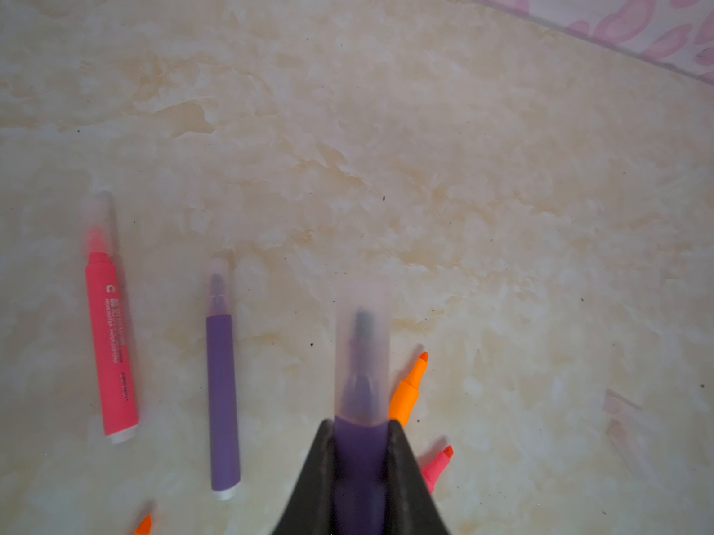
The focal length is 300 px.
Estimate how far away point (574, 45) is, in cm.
36.2
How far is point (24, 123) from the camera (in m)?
0.207
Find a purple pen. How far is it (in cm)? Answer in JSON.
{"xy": [220, 342], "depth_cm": 19.0}
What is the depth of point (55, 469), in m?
0.167
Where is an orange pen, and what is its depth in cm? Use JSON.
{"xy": [406, 395], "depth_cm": 20.7}
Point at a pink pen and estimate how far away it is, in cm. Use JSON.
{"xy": [100, 271], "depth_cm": 18.5}
